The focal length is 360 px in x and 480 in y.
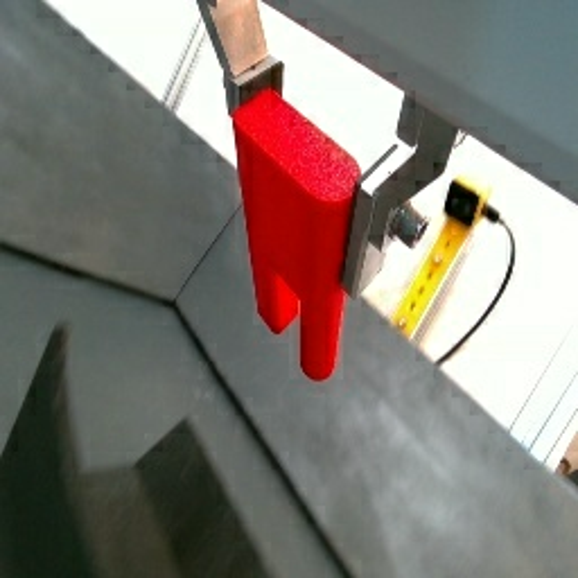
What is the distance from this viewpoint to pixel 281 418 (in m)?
0.362

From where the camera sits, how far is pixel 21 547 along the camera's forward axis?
0.141 m

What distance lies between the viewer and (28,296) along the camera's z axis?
294 millimetres

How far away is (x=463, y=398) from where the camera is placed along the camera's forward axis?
0.377 meters

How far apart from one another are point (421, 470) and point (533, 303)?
24.9 cm

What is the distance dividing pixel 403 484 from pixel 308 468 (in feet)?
0.287

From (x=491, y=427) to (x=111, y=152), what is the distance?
0.473 m

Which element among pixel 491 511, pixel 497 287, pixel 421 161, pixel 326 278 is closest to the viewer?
pixel 421 161

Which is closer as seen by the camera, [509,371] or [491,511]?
[491,511]

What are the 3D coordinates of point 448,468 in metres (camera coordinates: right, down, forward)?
(0.157, 0.126, 0.332)

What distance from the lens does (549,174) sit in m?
0.061

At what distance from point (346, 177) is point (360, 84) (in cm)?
60.0

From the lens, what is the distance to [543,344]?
0.431 m

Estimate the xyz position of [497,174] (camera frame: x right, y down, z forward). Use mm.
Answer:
(306, -124, 497)

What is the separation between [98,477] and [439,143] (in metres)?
0.215

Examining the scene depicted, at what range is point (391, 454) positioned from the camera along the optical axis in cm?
34.0

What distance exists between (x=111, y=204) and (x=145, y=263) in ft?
0.208

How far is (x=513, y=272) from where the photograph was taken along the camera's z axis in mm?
464

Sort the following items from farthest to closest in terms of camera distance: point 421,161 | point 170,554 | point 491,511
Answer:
point 491,511 → point 170,554 → point 421,161

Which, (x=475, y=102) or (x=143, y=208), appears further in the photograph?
(x=143, y=208)

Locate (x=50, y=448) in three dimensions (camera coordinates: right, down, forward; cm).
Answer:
(-9.4, 4.8, 14.2)

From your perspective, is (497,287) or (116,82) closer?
(116,82)

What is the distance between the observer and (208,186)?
53.6cm
